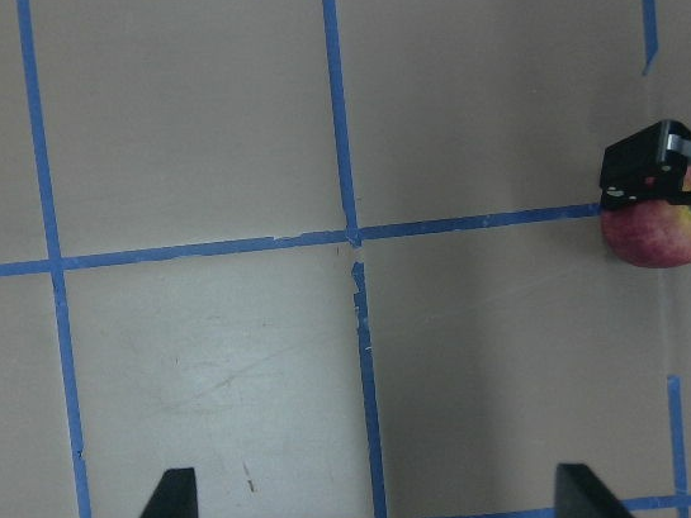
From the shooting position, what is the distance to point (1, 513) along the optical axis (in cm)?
47.1

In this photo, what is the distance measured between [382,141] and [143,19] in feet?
0.684

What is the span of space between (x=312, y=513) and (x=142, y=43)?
1.304ft

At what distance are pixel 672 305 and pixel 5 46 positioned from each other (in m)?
0.562

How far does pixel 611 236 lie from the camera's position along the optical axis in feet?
1.444

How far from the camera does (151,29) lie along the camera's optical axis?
456 mm

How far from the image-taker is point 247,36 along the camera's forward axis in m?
0.457

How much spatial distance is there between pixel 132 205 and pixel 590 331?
0.374 m

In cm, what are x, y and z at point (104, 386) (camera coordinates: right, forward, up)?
(-19.4, 46.7, -10.3)

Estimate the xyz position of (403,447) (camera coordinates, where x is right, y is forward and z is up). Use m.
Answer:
(0.047, 0.471, -0.152)

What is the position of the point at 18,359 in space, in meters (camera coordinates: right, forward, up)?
(-0.265, 0.466, -0.081)

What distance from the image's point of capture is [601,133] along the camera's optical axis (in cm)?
46.2

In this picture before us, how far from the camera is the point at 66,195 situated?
461mm

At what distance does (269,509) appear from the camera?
1.549 ft

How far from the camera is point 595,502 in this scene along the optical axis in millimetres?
125

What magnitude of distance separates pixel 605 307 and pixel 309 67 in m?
0.297

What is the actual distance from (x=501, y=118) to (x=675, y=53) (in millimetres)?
140

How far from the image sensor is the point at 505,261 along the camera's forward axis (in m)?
0.465
